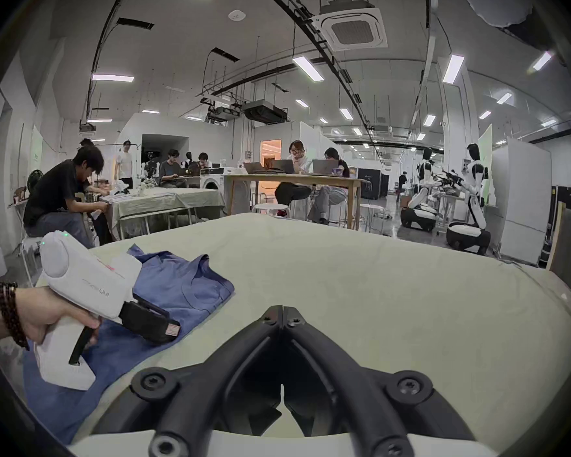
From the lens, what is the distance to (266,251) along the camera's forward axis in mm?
575

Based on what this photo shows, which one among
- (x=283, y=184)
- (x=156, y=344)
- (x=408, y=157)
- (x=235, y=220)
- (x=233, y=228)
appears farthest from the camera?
(x=408, y=157)

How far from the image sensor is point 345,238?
73.3 centimetres

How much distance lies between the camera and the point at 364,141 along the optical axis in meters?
7.471

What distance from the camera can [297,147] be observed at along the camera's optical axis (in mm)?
2514

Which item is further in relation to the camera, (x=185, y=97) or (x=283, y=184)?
(x=185, y=97)

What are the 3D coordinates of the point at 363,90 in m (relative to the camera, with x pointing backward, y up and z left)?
(-5.889, 5.788, -3.287)

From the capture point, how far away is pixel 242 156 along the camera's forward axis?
7.126 m

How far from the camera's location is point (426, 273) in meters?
0.431

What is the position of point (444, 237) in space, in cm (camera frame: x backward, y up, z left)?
(-239.0, -16.5, -272.5)

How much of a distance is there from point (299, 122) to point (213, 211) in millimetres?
5947

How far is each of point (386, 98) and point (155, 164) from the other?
902.1cm

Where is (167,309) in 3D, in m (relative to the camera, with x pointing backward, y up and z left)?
(-0.267, -0.146, 0.211)

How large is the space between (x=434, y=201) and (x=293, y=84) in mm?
6841

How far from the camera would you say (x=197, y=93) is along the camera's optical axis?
5.428 m

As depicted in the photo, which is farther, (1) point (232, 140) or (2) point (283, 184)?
(1) point (232, 140)

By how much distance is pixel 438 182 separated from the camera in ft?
7.790

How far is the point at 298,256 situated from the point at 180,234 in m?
0.512

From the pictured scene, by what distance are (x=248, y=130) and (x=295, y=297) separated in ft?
26.768

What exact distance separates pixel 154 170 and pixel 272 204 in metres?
4.477

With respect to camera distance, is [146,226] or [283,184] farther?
[283,184]

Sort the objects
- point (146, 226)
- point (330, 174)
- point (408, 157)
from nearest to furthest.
point (146, 226) → point (330, 174) → point (408, 157)

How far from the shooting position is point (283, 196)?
2.526 m
